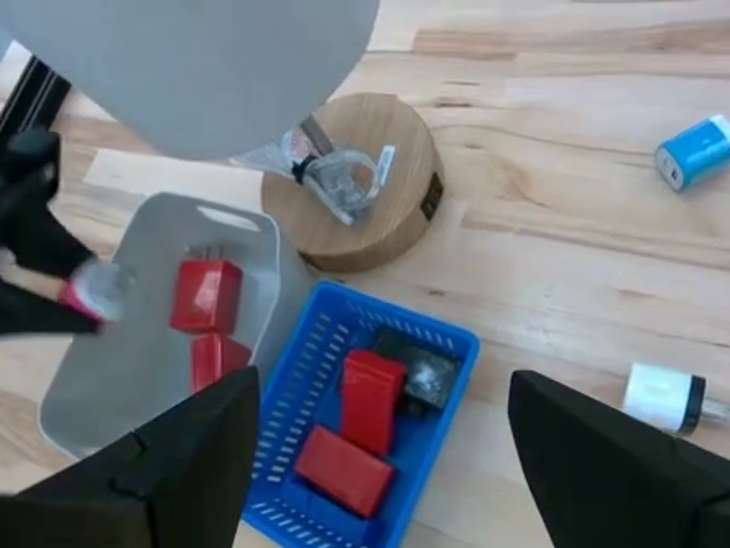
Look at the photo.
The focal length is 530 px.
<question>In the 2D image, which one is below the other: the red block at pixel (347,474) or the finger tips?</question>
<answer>The red block at pixel (347,474)</answer>
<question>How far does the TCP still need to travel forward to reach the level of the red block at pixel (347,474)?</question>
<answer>7.1 in</answer>
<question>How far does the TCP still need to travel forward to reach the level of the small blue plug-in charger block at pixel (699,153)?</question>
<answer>8.9 in</answer>
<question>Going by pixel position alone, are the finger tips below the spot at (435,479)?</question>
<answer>No</answer>
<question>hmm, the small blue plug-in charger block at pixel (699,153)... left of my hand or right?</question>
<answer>Right</answer>
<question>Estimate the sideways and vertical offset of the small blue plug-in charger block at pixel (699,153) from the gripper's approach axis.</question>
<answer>Right: 8.0 in, up: 1.0 in</answer>
